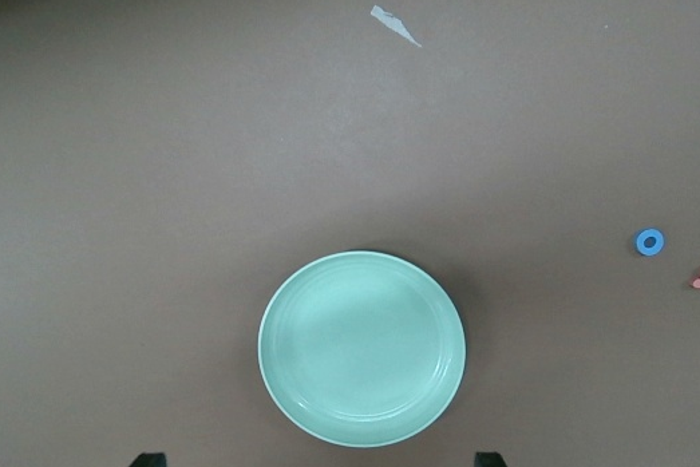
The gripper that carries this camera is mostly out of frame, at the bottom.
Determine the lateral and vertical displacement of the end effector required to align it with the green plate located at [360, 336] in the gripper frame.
0.6 inches to the right, 1.4 inches down.
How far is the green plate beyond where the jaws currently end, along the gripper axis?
13.4 inches.
